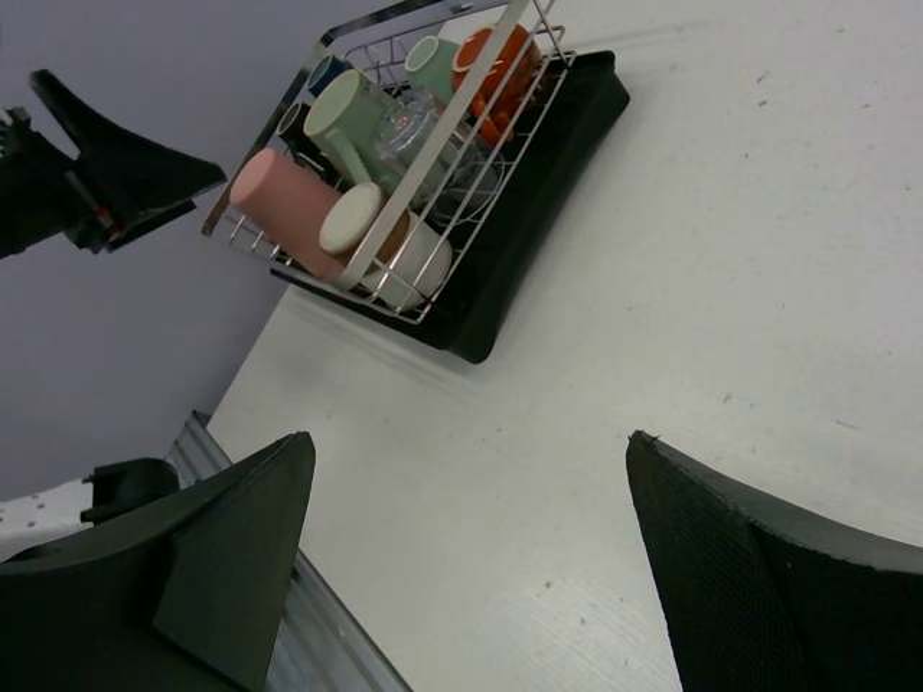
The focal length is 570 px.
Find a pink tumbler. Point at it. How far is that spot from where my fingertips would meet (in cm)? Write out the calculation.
Where the fingertips would meet: at (467, 423), depth ≈ 14.9 cm
Pink tumbler: at (286, 201), depth ≈ 48.4 cm
Forward = object depth - fingertip depth = 48.4 - 14.9 = 33.5 cm
Right of the fingertips ≈ -15.8 cm
Down from the fingertips ≈ -15.0 cm
Straight-line distance = sqrt(forward^2 + right^2 + down^2) = sqrt(33.5^2 + (-15.8)^2 + (-15.0)^2) = 40.0 cm
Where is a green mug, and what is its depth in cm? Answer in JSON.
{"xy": [343, 116], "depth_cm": 47.5}
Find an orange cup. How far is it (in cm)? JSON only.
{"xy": [521, 80], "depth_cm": 46.5}
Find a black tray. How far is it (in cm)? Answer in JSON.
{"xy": [463, 323], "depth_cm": 45.0}
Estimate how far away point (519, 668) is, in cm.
34.7
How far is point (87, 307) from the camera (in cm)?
69.6
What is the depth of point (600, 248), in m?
0.45
